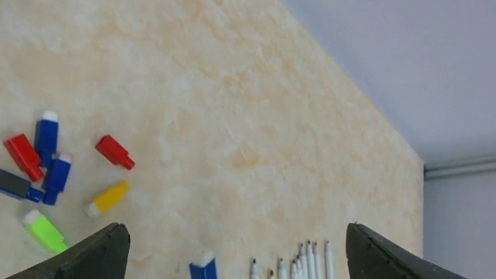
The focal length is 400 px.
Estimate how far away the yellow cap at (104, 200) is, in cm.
32.8
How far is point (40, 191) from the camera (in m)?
0.290
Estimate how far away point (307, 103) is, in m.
0.570
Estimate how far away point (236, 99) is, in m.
0.460
